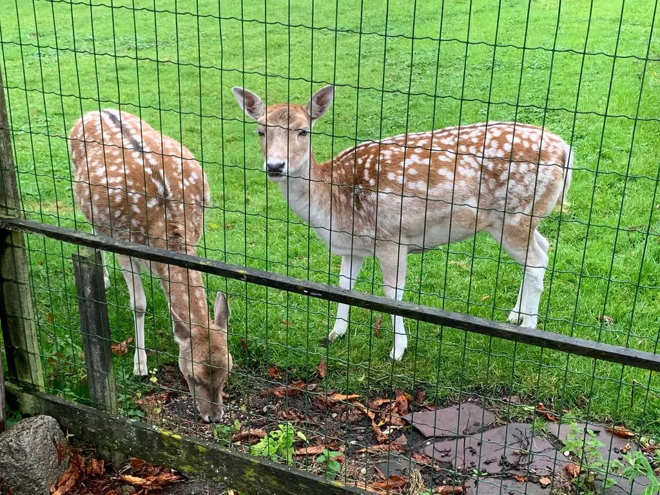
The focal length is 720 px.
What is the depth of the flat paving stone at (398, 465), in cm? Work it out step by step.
Edges: (375, 467), (415, 463)
Real span: about 23.4 cm
Apparent span = sqrt((415 - 375)^2 + (467 - 463)^2) = 40 px
Distance = focal length * real span / apparent span = 720 * 23.4 / 40 = 421.2 cm
